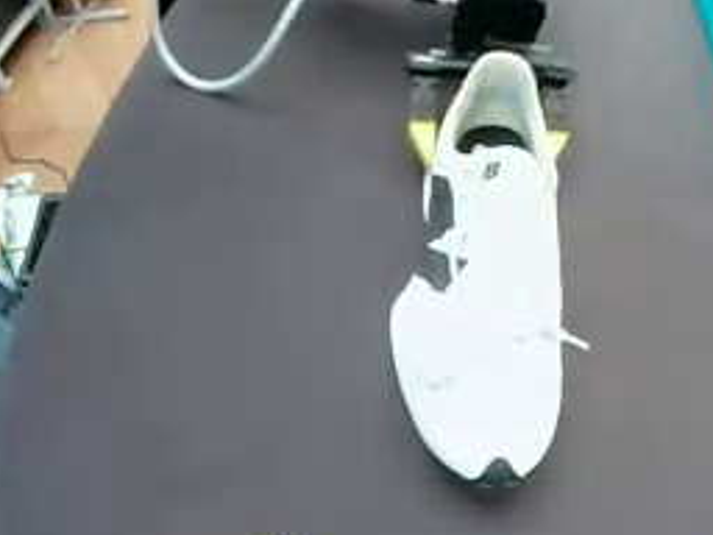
Kindly provide the distance between pixel (x=330, y=43) and pixel (x=466, y=12). Use millimetres. Return JSON.
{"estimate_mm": 196}

Kindly provide the distance between pixel (x=616, y=522) and pixel (x=427, y=408). Use millimetres. Return JSON.
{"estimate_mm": 152}

Kindly provide the distance between pixel (x=32, y=430) and pixel (x=360, y=45). Use millimetres. Return JSON.
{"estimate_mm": 459}

